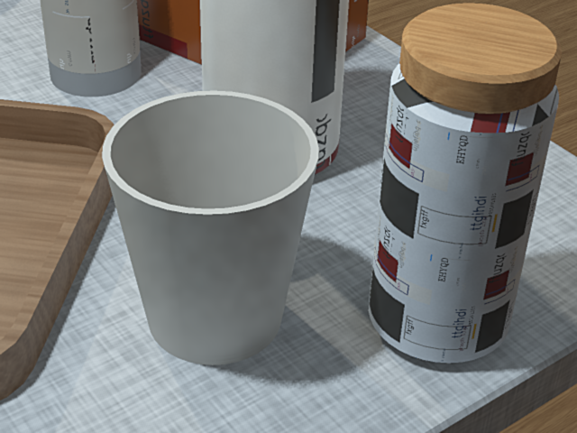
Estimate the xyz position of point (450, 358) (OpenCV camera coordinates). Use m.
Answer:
(0.065, 0.057, 0.425)

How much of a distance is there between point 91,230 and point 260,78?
0.105 m

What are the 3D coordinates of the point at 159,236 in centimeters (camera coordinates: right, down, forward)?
(-4.7, 0.7, 38.1)

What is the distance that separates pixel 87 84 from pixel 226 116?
17.5 centimetres

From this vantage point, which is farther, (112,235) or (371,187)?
(371,187)

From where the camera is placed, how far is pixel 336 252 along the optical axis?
48.8cm

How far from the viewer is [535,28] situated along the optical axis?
375 mm

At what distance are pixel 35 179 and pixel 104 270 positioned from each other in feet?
0.250

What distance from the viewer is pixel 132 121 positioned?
414 millimetres

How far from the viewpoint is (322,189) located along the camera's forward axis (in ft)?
1.725

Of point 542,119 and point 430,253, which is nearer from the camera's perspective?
point 542,119

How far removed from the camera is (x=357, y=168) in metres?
0.541

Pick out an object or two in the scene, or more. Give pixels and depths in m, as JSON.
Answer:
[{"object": "jar", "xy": [461, 178], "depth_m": 0.370}]

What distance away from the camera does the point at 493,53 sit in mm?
360

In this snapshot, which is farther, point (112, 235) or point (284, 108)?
point (112, 235)

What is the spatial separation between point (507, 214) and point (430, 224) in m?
0.028

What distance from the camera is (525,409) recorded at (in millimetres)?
447

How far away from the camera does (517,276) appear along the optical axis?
0.415m
